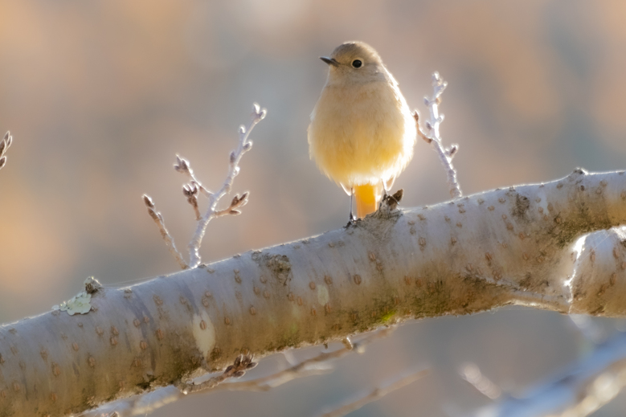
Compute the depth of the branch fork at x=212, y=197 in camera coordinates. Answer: around 62.5 cm
